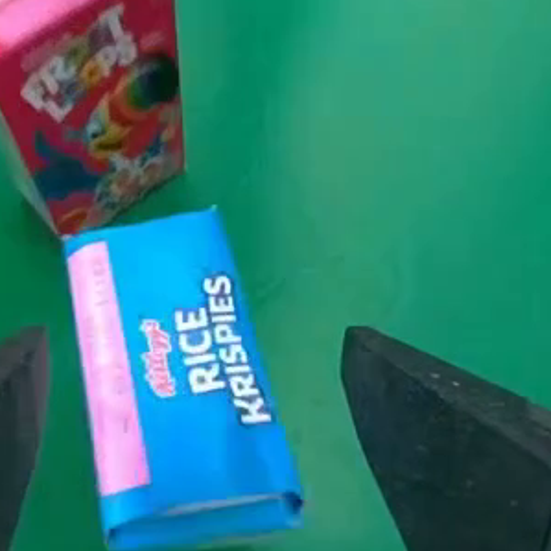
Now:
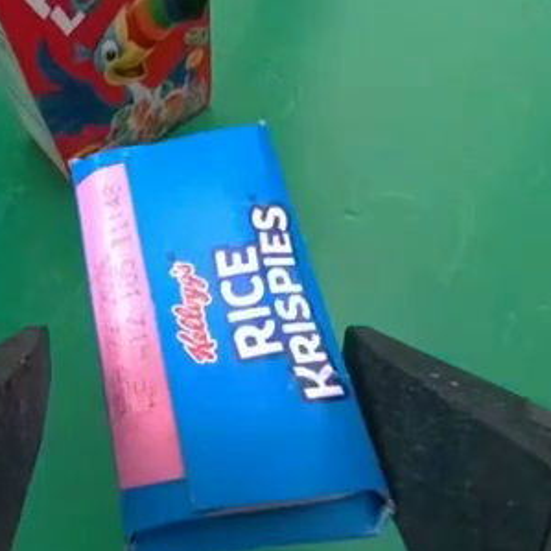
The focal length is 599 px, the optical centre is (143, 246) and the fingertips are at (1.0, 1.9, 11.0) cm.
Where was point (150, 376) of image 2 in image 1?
[124, 408]
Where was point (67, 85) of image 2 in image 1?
[58, 162]
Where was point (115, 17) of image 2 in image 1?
[98, 104]
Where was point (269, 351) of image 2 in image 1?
[215, 387]
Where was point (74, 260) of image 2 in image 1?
[66, 308]
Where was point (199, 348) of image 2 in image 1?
[162, 385]
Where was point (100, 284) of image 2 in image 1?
[86, 336]
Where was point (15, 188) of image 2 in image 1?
[12, 242]
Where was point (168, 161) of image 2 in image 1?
[140, 242]
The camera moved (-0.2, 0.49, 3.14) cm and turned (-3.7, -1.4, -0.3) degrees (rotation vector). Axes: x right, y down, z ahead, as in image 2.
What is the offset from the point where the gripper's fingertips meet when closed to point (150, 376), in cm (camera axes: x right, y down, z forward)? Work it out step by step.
Same point in image 1: (124, 408)
Lens distortion: small
With the camera's turn undone = (124, 408) rotated by (3.7, 1.4, 0.3) degrees = (138, 367)
Disparity in x = 138 - 150 = -12 px
Pixels from centre = 138 - 143 = -5 px
Depth = (focal length × move right - pixels from centre × move ahead) / disparity = (599 × (-0.2) - (-5) × 3.14) / (-12) = (-119.8 - (-15.7)) / (-12) = -104.1 / (-12) = 8.7 cm
Right of the camera = (x - centre x) × depth / focal length = (150 - 143) × 8.7 / 599 = 0.1 cm
Down from the camera = (y - centre y) × depth / focal length = (376 - 246) × 8.7 / 599 = 1.9 cm
From the fingertips = (right, down, depth) - fingertips = (0.1, 1.9, 8.7) - (1.0, 1.9, 11.0) = (-0.9, 0.0, -2.3) cm
Between the fingers? yes
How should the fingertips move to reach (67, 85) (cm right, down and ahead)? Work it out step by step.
Same point in image 1: (58, 162)
Lens distortion: small
With the camera's turn undone = (58, 162) rotated by (3.7, 1.4, 0.3) degrees = (73, 122)
Disparity in y = 122 - 85 = 37 px
Pixels from centre = 122 - 246 = -124 px
Depth = (focal length × move down - pixels from centre × move ahead) / disparity = (599 × 0.49 - (-124) × 3.14) / 37 = (293.51 - (-389.36)) / 37 = 682.87 / 37 = 18.5 cm
Right of the camera = (x - centre x) × depth / focal length = (67 - 143) × 18.5 / 599 = -2.3 cm
Down from the camera = (y - centre y) × depth / focal length = (85 - 246) × 18.5 / 599 = -5.0 cm
From the fingertips = (right, down, depth) - fingertips = (-2.3, -5.0, 18.5) - (1.0, 1.9, 11.0) = (-3.3, -6.9, 7.5) cm
Between the fingers? no
